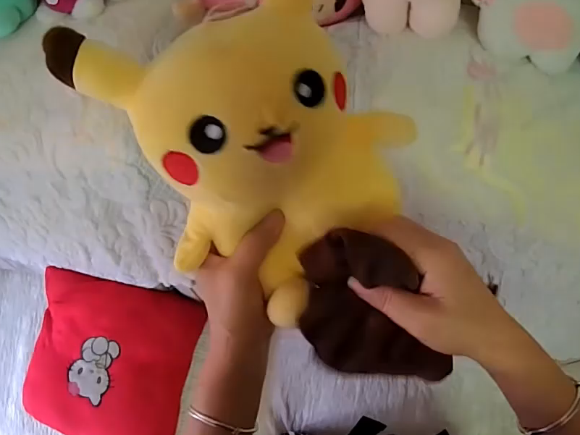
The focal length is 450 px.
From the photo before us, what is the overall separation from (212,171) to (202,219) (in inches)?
2.01

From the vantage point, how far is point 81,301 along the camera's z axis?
84.3cm

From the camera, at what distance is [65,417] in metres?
0.77

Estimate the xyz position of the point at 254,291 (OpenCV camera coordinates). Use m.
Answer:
(-0.027, 0.055, 0.328)

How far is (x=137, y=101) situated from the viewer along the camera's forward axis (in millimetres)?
268

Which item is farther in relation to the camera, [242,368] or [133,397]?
[133,397]

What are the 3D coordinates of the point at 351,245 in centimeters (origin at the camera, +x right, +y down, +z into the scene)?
(3.9, 1.7, 28.3)

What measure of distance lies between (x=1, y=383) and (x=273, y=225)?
3.182ft

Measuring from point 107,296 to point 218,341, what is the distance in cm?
59.9

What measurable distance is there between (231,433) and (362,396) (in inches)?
22.42

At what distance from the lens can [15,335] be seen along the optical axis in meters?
0.91

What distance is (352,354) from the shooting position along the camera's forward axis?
1.000 ft

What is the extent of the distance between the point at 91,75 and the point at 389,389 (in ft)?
2.60

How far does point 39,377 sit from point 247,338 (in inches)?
28.92

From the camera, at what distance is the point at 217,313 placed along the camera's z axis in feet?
1.08

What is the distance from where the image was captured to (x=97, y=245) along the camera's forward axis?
2.421 ft

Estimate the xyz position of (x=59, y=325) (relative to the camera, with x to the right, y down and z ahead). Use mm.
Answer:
(-496, 217, 843)

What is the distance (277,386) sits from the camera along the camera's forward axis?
2.887 feet

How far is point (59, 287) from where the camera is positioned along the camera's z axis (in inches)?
34.31
